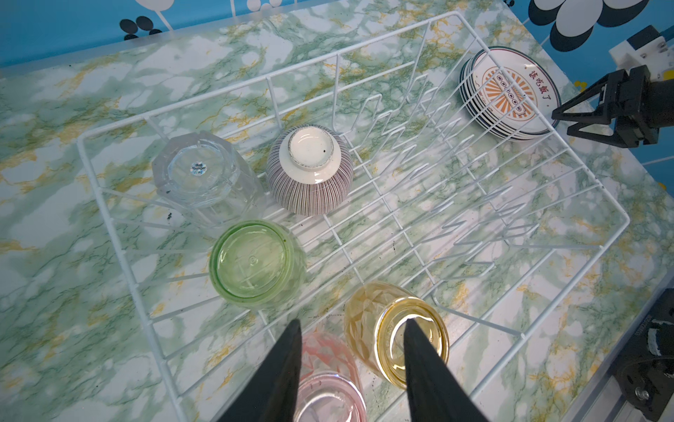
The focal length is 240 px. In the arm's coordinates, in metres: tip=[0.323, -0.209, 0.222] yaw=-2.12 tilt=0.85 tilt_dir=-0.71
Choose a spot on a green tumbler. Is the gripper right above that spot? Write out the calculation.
Green tumbler: at (255, 263)
Spot straight below the gripper: (317, 306)
Error right in the picture ≈ -0.057 m
Error up in the picture ≈ 0.034 m
Picture right, in the arm's axes = (cos(yaw), sin(yaw)) = (cos(-2.12), sin(-2.12)) = (-0.522, -0.853)
Picture up, in the arm's axes = (-sin(yaw), cos(yaw)) = (0.853, -0.522)
Move = error right × picture right + error up × picture up = -0.057 × (-0.522, -0.853) + 0.034 × (0.853, -0.522) = (0.059, 0.031) m
Goal = tip + move = (0.323, -0.209) + (0.059, 0.031) = (0.382, -0.178) m
Distance to move = √(0.059² + 0.031²) = 0.067 m
Lined up (within 0.02 m)? 0.067 ≥ 0.02, so no
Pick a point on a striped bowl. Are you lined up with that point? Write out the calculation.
Striped bowl: at (309, 168)
Spot straight below the gripper: (317, 306)
Error right in the picture ≈ -0.019 m
Error up in the picture ≈ 0.129 m
Picture right, in the arm's axes = (cos(yaw), sin(yaw)) = (cos(-2.12), sin(-2.12)) = (-0.522, -0.853)
Picture up, in the arm's axes = (-sin(yaw), cos(yaw)) = (0.853, -0.522)
Move = error right × picture right + error up × picture up = -0.019 × (-0.522, -0.853) + 0.129 × (0.853, -0.522) = (0.120, -0.051) m
Goal = tip + move = (0.323, -0.209) + (0.120, -0.051) = (0.443, -0.260) m
Distance to move = √(0.120² + (-0.051)²) = 0.130 m
Lined up (within 0.02 m)? 0.130 ≥ 0.02, so no
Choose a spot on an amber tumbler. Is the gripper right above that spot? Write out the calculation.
Amber tumbler: at (368, 321)
Spot straight below the gripper: (317, 306)
Error right in the picture ≈ 0.039 m
Error up in the picture ≈ -0.008 m
Picture right, in the arm's axes = (cos(yaw), sin(yaw)) = (cos(-2.12), sin(-2.12)) = (-0.522, -0.853)
Picture up, in the arm's axes = (-sin(yaw), cos(yaw)) = (0.853, -0.522)
Move = error right × picture right + error up × picture up = 0.039 × (-0.522, -0.853) + (-0.008) × (0.853, -0.522) = (-0.027, -0.029) m
Goal = tip + move = (0.323, -0.209) + (-0.027, -0.029) = (0.296, -0.238) m
Distance to move = √((-0.027)² + (-0.029)²) = 0.040 m
Lined up (within 0.02 m)? 0.040 ≥ 0.02, so no
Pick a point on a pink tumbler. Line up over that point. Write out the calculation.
Pink tumbler: at (325, 365)
Spot straight below the gripper: (317, 306)
Error right in the picture ≈ 0.001 m
Error up in the picture ≈ -0.037 m
Picture right, in the arm's axes = (cos(yaw), sin(yaw)) = (cos(-2.12), sin(-2.12)) = (-0.522, -0.853)
Picture up, in the arm's axes = (-sin(yaw), cos(yaw)) = (0.853, -0.522)
Move = error right × picture right + error up × picture up = 0.001 × (-0.522, -0.853) + (-0.037) × (0.853, -0.522) = (-0.032, 0.018) m
Goal = tip + move = (0.323, -0.209) + (-0.032, 0.018) = (0.291, -0.191) m
Distance to move = √((-0.032)² + 0.018²) = 0.037 m
Lined up before the move (within 0.02 m)? 0.037 ≥ 0.02, so no
